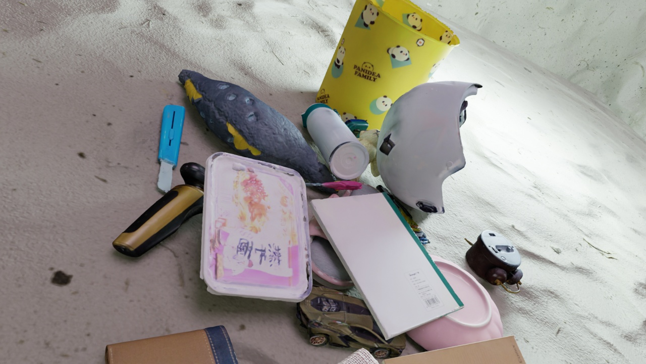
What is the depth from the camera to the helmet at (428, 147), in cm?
82.8
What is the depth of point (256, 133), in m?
0.72
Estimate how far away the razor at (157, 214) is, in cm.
56.4
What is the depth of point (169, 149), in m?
0.67
